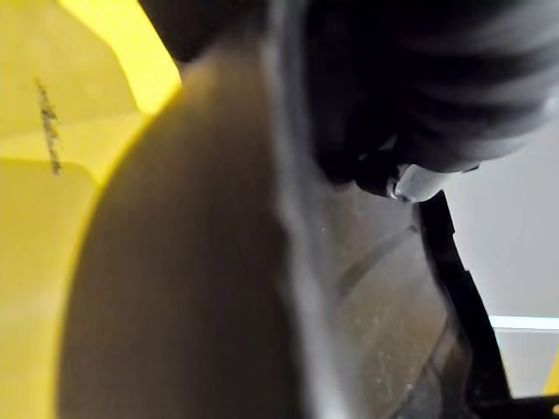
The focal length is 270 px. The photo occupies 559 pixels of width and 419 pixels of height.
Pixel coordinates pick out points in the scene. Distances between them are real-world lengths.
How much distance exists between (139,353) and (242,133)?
6.6 cm

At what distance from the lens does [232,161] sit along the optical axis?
6.4cm

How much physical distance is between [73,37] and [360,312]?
0.554ft

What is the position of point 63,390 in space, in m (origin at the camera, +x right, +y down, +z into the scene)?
(-0.068, 0.051, 0.083)

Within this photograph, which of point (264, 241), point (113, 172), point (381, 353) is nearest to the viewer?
point (264, 241)

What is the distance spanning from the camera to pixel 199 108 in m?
0.067

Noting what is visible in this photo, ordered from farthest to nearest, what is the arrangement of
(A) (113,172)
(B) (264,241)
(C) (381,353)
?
(A) (113,172), (C) (381,353), (B) (264,241)

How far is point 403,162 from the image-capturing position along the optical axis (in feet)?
0.214

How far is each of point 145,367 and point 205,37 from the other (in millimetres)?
83

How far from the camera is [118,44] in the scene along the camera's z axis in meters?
0.146

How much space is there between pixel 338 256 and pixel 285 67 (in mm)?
49

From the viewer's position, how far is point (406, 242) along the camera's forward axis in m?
0.102

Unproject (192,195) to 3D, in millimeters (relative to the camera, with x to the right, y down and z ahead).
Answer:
(-22, -7, 66)

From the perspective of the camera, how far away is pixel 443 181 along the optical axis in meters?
0.066

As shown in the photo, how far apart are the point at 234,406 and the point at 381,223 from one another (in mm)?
70

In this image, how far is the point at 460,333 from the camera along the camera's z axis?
95 millimetres

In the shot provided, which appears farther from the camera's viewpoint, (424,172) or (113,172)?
(113,172)

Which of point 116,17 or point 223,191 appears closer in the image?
point 223,191

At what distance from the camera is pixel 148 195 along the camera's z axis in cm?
7.3

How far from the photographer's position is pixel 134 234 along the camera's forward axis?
0.072m

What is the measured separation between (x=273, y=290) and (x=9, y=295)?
0.077m

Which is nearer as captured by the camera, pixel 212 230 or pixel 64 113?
pixel 212 230

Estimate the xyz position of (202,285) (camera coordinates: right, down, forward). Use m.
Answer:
(-0.019, 0.014, 0.062)
